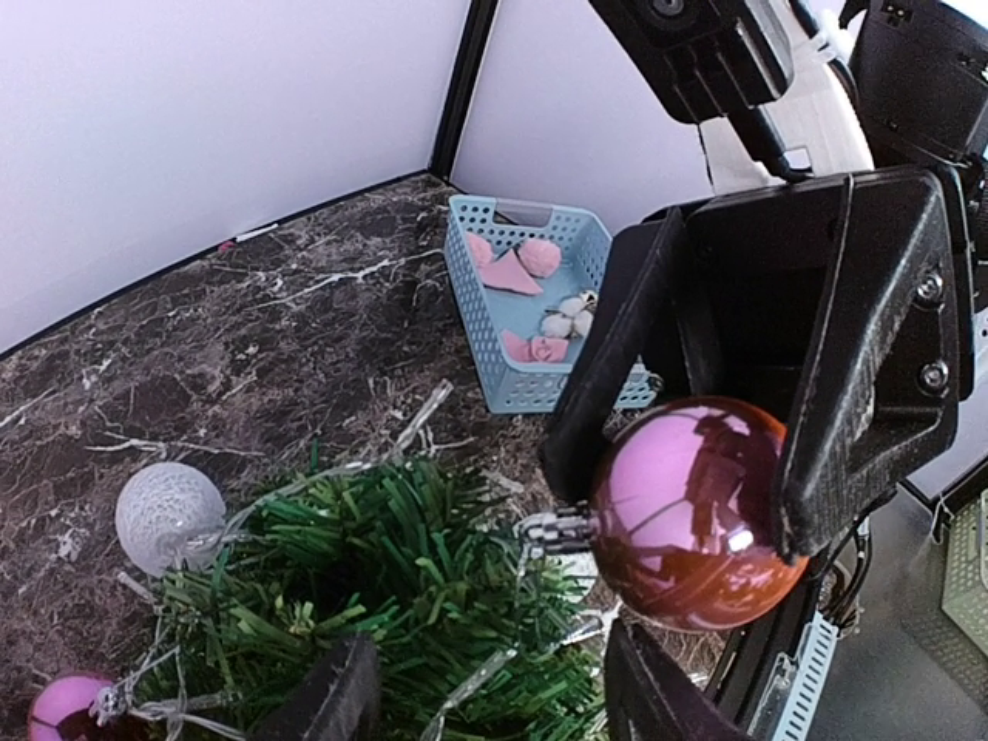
[request] How much jaw opening does the small pink bauble @ 541,255 require? Measure in m. No need to be exact.
[reply] ~0.06 m
[request] depth of the small pink bauble @ 541,255
Measure in m. No need to be exact.
[reply] ~0.68 m
[request] Range to the shiny purple-red bauble @ 684,551? Measure in m. No need to be exact.
[reply] ~0.08 m
